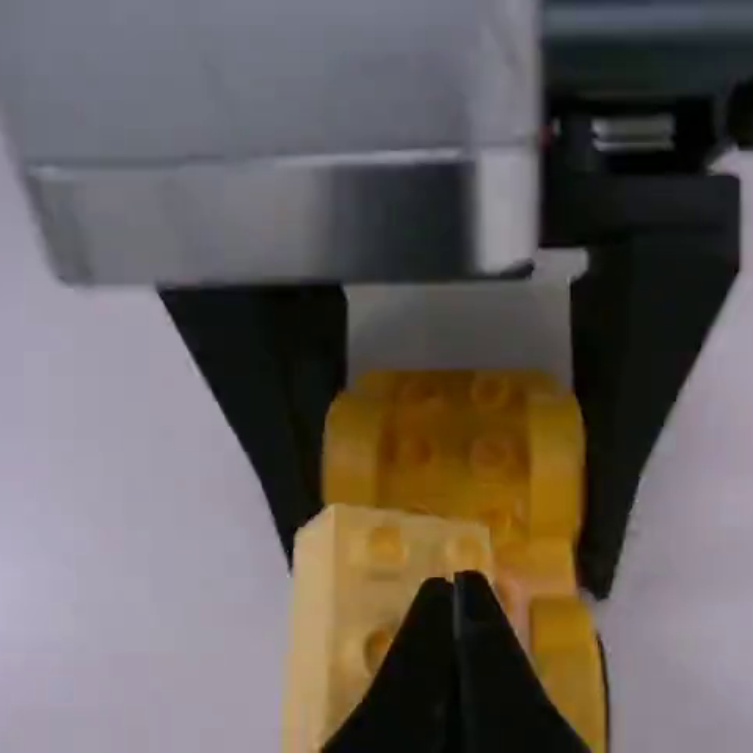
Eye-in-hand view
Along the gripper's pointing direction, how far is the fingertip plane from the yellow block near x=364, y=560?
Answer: 0.4 in
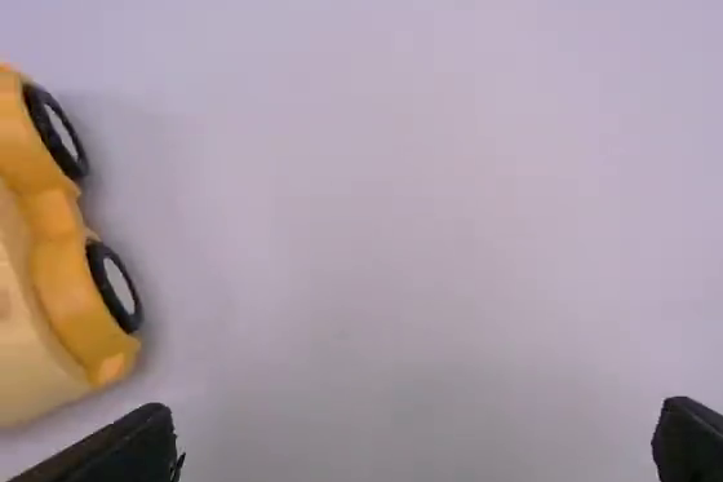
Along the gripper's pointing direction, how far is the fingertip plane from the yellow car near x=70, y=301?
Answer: 1.2 in
